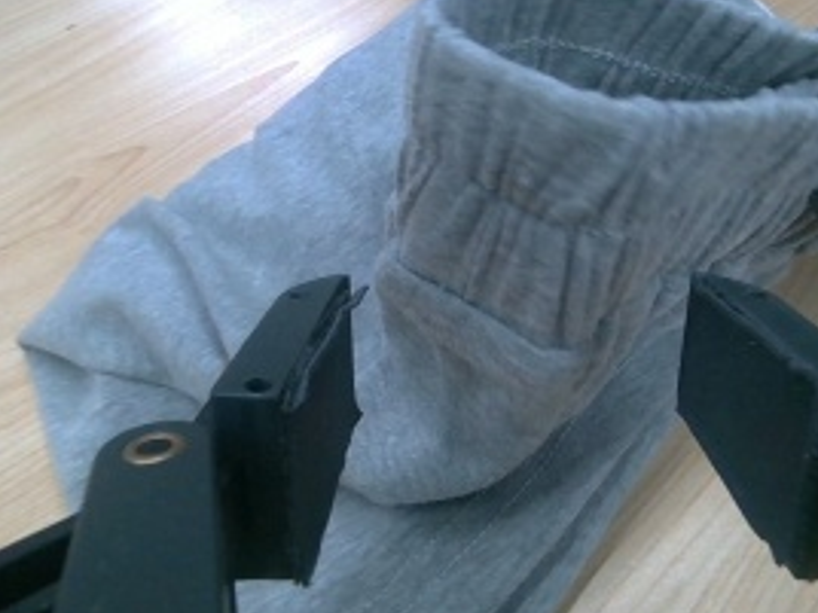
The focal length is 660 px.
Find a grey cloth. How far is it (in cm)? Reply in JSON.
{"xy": [572, 141], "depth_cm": 10.1}
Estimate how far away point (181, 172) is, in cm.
23.7
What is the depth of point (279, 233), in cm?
17.2
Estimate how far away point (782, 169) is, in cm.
12.4
